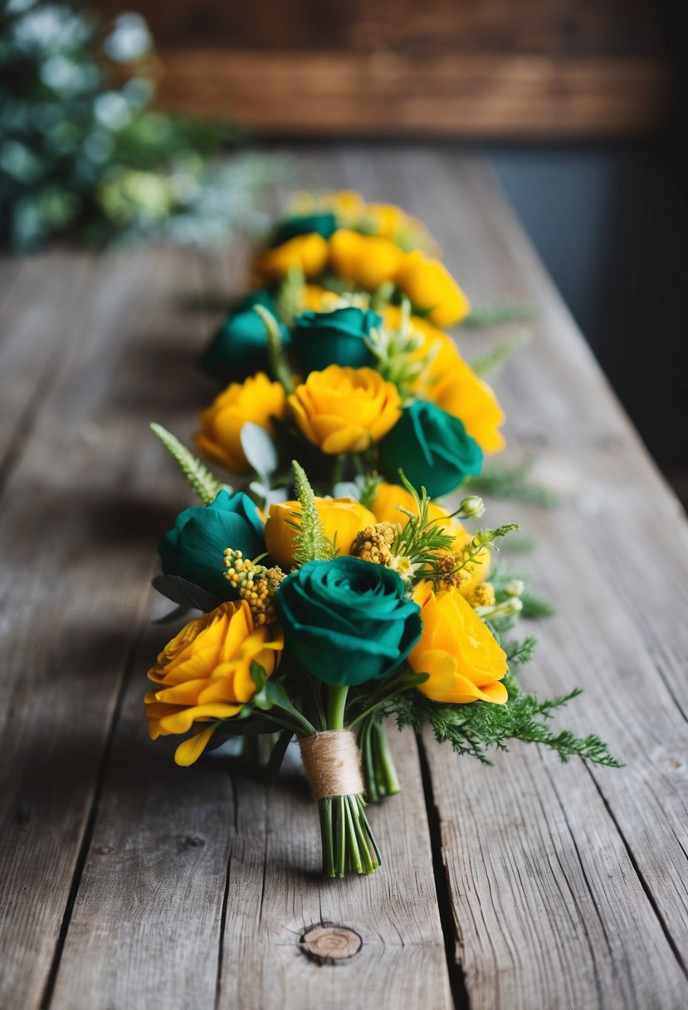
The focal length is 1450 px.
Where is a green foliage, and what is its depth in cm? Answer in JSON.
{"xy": [499, 725], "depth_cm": 51.0}
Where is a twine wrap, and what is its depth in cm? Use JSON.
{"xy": [332, 763], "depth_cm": 50.9}
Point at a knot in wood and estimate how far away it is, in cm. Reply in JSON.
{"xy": [330, 943], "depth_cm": 50.0}
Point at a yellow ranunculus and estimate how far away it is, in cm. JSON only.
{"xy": [209, 674], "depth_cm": 48.1}
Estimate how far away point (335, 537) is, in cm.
51.3
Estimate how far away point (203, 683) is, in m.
0.477
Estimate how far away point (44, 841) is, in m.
0.541
